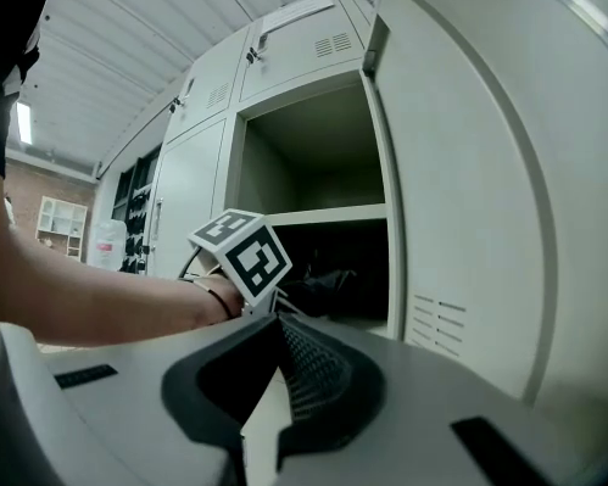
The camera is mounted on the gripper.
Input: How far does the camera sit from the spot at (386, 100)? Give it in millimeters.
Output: 189 millimeters
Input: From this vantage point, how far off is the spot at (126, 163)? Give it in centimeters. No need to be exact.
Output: 213 centimeters
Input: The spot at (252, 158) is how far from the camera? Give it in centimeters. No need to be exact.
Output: 35 centimeters
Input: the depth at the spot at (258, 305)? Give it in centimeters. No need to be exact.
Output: 17 centimeters
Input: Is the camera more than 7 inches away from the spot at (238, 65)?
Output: yep
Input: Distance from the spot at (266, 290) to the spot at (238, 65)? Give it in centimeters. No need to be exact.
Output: 53 centimeters
